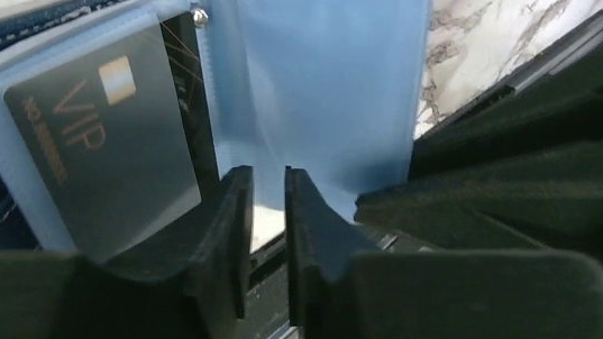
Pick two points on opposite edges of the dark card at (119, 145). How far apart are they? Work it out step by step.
Physical size ≈ 4.2 cm
Edge pixels: (43, 179), (182, 118)
Apparent size = √((182 − 43)² + (179 − 118)²) = 152 px
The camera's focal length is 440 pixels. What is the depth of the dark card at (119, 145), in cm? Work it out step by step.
Depth = focal length × physical size / apparent size = 440 × 4.2 / 152 = 12.2 cm
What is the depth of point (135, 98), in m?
0.12
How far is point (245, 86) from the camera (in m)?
0.15
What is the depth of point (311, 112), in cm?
14.8
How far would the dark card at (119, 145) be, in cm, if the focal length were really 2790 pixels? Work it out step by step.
Depth = focal length × physical size / apparent size = 2790 × 4.2 / 152 = 77.1 cm
